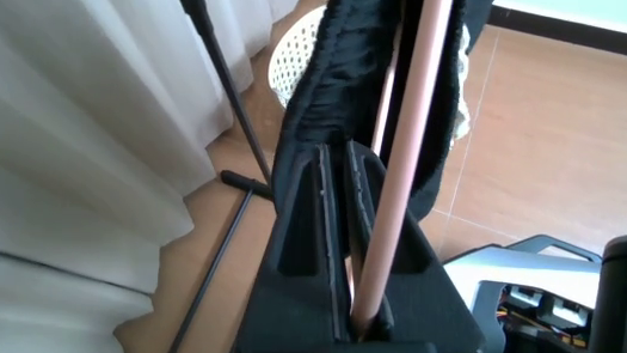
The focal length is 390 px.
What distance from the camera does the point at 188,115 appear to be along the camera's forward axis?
3.956 ft

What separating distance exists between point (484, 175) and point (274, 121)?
0.747 metres

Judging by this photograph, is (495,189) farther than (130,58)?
Yes

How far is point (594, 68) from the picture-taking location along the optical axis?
4.683ft

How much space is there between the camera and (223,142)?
4.653ft

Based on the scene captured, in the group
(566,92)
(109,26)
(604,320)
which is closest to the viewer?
(604,320)

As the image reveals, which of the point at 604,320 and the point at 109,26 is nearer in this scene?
the point at 604,320

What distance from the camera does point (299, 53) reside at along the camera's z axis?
4.197ft

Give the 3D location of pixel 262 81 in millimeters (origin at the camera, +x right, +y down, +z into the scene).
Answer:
(-200, -367, 1514)

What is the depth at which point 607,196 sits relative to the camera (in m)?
1.229

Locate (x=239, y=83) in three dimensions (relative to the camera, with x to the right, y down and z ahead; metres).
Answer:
(-0.262, -0.330, 1.377)

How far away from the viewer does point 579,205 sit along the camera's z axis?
1227mm

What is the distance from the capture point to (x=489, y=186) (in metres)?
1.283

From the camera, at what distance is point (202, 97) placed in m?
1.182

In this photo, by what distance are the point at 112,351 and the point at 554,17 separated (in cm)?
187.7

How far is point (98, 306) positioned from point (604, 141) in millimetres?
1608

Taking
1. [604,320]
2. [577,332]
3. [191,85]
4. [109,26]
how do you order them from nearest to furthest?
[604,320] → [109,26] → [577,332] → [191,85]

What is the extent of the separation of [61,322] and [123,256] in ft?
0.656

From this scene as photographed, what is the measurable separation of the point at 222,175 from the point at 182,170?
0.557 feet

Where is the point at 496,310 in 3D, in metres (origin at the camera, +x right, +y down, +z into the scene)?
(0.408, 0.299, 0.875)

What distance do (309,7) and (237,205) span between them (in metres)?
0.903

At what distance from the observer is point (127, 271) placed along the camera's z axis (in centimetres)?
102.9

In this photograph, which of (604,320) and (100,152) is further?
(100,152)
